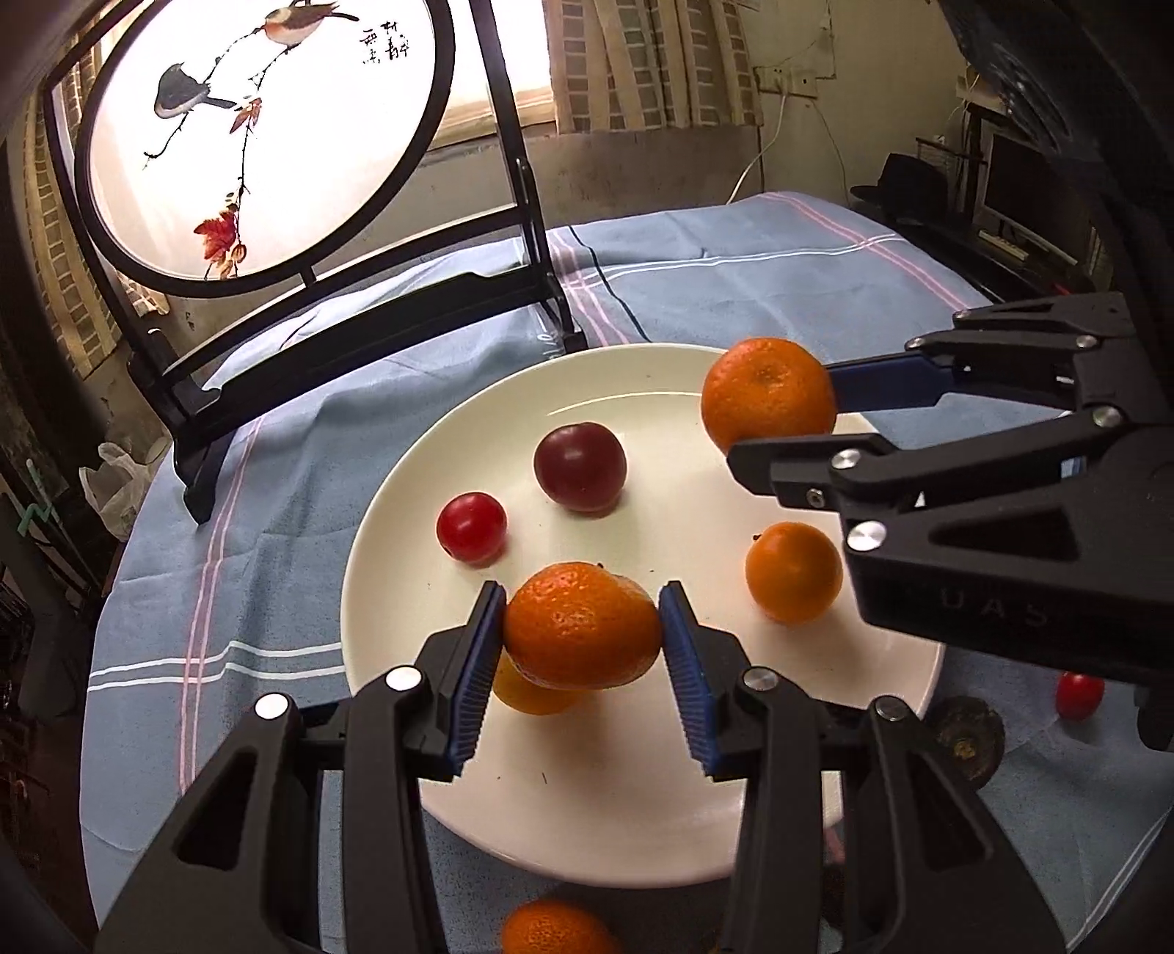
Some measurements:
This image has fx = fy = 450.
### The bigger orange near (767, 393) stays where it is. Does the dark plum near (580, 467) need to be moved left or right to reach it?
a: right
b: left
a

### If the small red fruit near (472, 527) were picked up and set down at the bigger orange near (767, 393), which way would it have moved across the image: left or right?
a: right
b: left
a

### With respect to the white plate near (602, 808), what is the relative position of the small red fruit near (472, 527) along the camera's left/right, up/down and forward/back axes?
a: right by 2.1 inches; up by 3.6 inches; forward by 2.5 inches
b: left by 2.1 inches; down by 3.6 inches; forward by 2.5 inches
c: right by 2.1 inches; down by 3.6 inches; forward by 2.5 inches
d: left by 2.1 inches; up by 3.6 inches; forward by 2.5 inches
d

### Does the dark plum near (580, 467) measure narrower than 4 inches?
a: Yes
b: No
a

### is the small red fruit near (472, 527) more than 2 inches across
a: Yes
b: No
b

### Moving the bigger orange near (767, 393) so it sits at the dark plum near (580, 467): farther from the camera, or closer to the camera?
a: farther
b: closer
a

